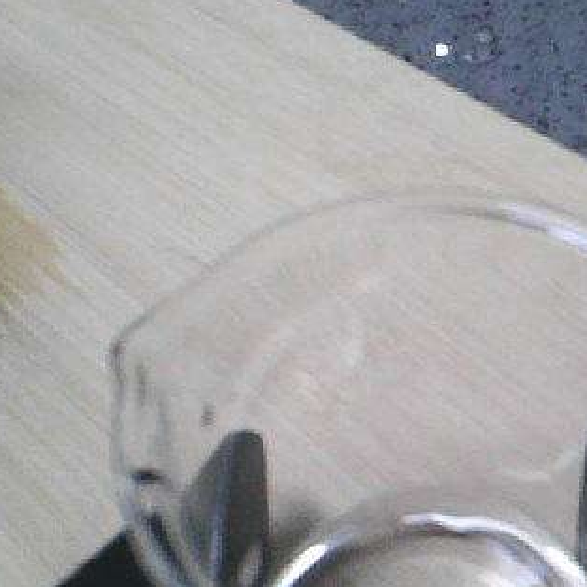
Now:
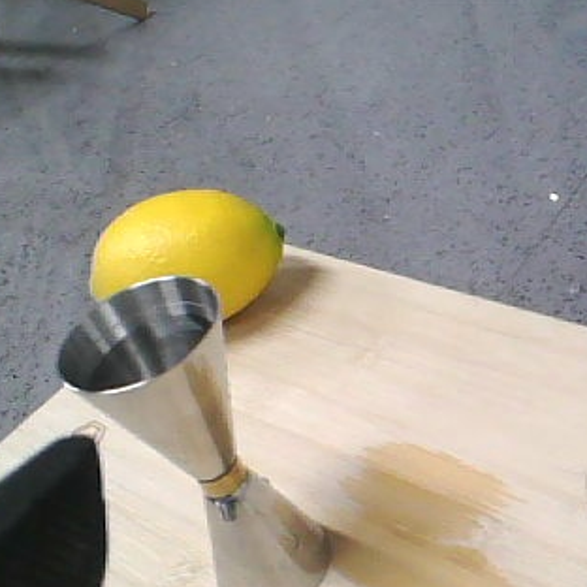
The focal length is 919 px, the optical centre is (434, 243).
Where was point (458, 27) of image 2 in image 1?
out of view
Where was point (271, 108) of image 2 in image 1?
out of view
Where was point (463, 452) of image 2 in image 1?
[20, 180]
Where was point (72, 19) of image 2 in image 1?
out of view
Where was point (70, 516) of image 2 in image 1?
on the gripper
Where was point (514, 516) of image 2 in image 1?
[45, 318]
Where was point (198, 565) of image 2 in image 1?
out of view
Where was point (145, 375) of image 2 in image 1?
out of view
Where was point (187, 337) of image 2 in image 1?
out of view
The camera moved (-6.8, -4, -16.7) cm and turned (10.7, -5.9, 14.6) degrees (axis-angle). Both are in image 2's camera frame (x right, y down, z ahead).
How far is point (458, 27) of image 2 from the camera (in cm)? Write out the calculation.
In image 1: out of view, so can't triangulate
Depth ≈ 68.3 cm
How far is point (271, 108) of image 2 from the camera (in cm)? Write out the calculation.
In image 1: out of view, so can't triangulate
Depth ≈ 65.1 cm
